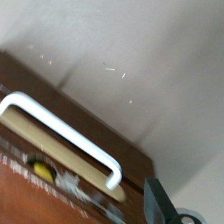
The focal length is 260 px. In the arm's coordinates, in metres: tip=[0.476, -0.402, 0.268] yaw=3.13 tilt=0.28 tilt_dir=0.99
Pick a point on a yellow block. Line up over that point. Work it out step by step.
Yellow block: at (43, 170)
Where the gripper would land: (105, 71)
Gap right in the picture ≈ -0.048 m
Gap up in the picture ≈ -0.056 m
Picture right, in the arm's axes = (cos(yaw), sin(yaw)) = (cos(3.13), sin(3.13)) = (-1.000, 0.012)
Picture up, in the arm's axes = (-sin(yaw), cos(yaw)) = (-0.012, -1.000)
Move = gap right * picture right + gap up * picture up = -0.048 * (-1.000, 0.012) + (-0.056) * (-0.012, -1.000) = (0.049, 0.055) m
Goal = tip + move = (0.476, -0.402) + (0.049, 0.055) = (0.525, -0.347) m
Distance to move = sqrt(0.049^2 + 0.055^2) = 0.074 m
Already lined up (within 0.02 m)? 0.074 >= 0.02, so no
